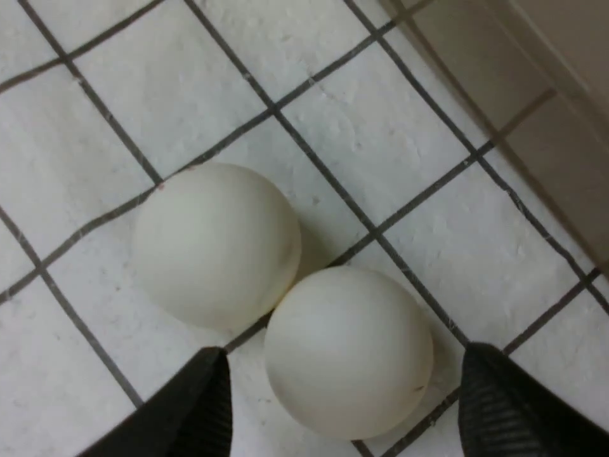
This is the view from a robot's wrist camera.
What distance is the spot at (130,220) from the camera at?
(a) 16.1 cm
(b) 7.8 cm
a
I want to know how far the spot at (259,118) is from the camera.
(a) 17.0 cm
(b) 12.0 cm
a
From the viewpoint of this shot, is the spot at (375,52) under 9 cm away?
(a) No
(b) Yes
a
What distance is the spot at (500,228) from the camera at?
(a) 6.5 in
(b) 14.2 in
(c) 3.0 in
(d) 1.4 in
a
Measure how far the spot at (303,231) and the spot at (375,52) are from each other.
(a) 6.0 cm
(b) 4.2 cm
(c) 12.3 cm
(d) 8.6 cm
a
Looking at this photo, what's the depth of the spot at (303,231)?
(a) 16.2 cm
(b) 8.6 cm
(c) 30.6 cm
a
